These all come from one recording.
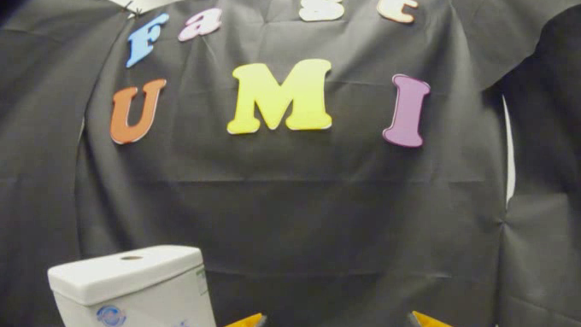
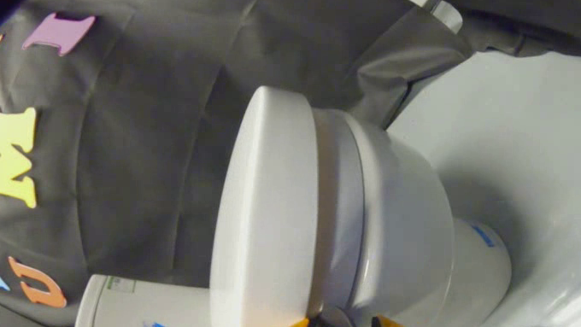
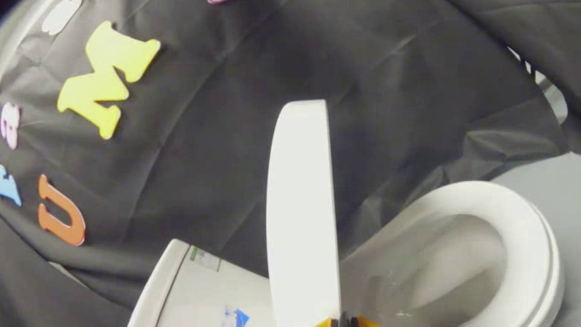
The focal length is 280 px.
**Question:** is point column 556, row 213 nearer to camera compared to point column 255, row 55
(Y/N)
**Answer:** Y

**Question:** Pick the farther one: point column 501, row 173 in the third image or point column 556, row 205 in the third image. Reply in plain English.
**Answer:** Given point column 501, row 173 in the third image and point column 556, row 205 in the third image, the farther one from the lens is point column 501, row 173 in the third image.

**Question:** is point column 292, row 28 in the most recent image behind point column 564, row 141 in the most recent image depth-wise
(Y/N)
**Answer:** Y

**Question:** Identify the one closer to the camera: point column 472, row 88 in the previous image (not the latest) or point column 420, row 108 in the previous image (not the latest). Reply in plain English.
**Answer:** From the camera's viewpoint, the closer of point column 472, row 88 in the previous image (not the latest) and point column 420, row 108 in the previous image (not the latest) is point column 472, row 88 in the previous image (not the latest).

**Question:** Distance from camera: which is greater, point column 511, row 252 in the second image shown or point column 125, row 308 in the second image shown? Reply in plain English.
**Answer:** In terms of distance to the camera, between point column 511, row 252 in the second image shown and point column 125, row 308 in the second image shown the larger belongs to point column 125, row 308 in the second image shown.

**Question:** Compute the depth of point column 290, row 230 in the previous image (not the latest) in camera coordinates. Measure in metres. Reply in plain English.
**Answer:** In camera coordinates, point column 290, row 230 in the previous image (not the latest) has a depth of 0.121 m.

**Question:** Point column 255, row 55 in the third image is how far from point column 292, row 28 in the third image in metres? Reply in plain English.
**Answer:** Going straight from point column 292, row 28 in the third image to point column 255, row 55 in the third image covers 0.140 m.

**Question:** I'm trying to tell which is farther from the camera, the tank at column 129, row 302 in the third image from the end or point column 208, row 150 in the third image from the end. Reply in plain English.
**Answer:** In terms of distance to the camera, between the tank at column 129, row 302 in the third image from the end and point column 208, row 150 in the third image from the end the larger belongs to point column 208, row 150 in the third image from the end.

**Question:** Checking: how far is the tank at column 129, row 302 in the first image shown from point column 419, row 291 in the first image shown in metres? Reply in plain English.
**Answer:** Between the tank at column 129, row 302 in the first image shown and point column 419, row 291 in the first image shown, the distance is 0.940 m.

